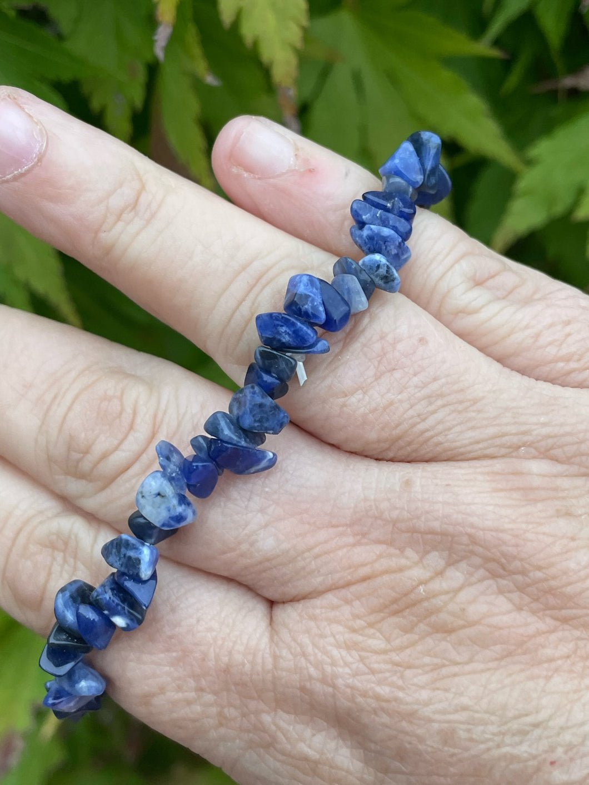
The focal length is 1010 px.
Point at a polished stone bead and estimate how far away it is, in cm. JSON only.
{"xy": [242, 458], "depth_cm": 12.2}
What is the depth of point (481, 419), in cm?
12.9
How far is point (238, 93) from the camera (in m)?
0.149
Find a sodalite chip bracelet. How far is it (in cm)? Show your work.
Position in the image: (239, 422)
Opposite edges: (43, 700), (440, 143)
Apparent span = sqrt((440 - 43)**2 + (700 - 143)**2) = 684 px
True span ~ 8.3 cm
Distance from the camera = focal length * true span / apparent span = 1010 * 8.3 / 684 = 12.3 cm
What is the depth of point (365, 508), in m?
0.127
